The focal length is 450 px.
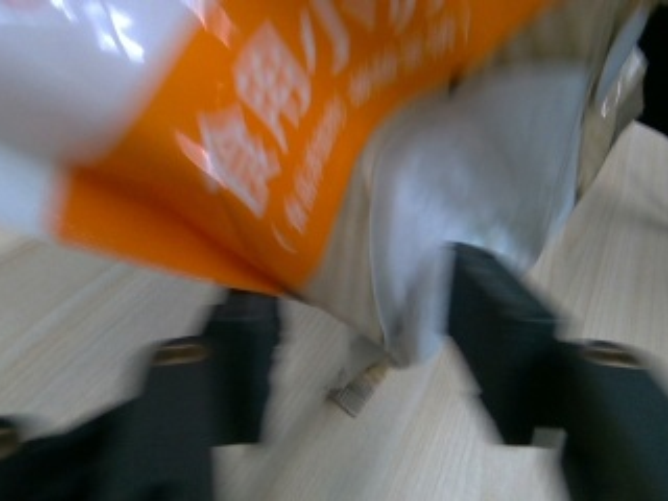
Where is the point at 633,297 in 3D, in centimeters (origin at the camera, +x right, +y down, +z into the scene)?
(15.0, 2.4, 22.8)

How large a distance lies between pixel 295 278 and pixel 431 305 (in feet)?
0.127

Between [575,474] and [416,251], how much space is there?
0.047m

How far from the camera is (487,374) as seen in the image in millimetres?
81

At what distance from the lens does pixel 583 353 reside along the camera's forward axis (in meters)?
0.069

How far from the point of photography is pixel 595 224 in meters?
0.260

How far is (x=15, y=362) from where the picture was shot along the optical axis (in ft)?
0.461

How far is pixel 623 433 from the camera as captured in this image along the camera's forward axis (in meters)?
0.054

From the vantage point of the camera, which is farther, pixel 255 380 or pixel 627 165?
pixel 627 165

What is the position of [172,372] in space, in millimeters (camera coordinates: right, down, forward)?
(-23, 18, 65)

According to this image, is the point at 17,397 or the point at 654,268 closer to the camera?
the point at 17,397

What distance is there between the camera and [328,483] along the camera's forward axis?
0.140 m

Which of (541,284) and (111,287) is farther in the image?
(541,284)

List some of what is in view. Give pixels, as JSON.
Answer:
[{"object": "packet", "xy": [301, 157]}]

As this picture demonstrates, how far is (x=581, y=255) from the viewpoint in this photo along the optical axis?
0.239 m

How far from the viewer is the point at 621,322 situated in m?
0.214

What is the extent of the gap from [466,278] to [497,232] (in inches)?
1.15

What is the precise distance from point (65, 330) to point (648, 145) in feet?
1.287
